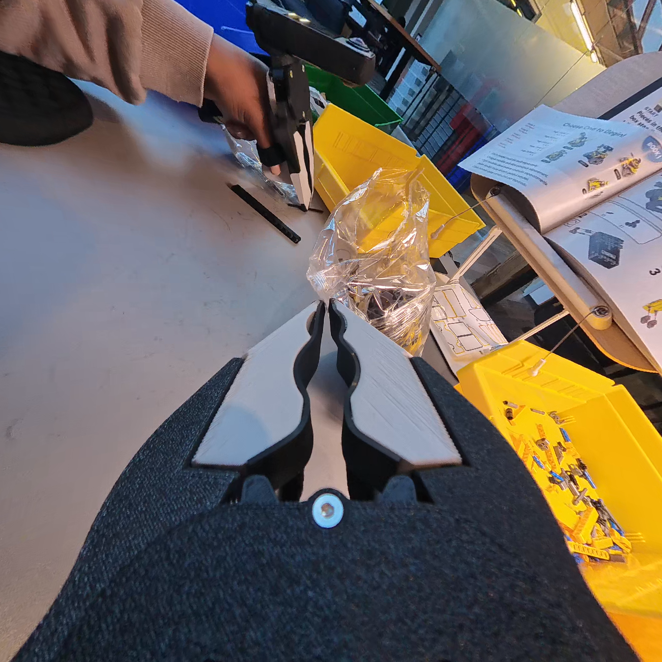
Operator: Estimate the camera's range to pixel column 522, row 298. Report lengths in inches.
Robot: 129.2 inches
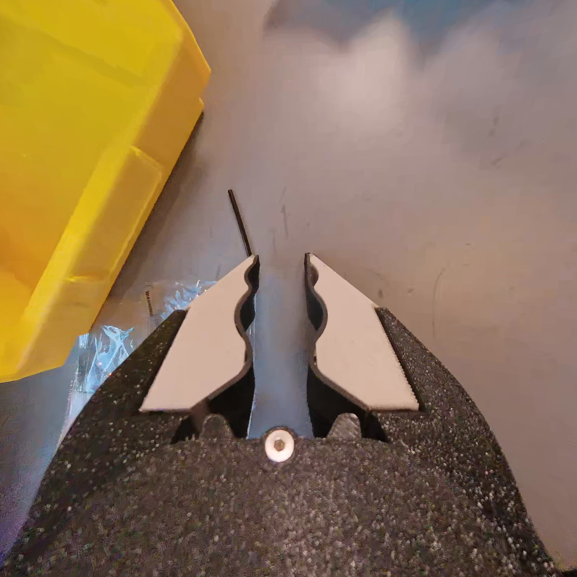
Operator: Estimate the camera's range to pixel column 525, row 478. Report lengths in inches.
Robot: 5.1 inches
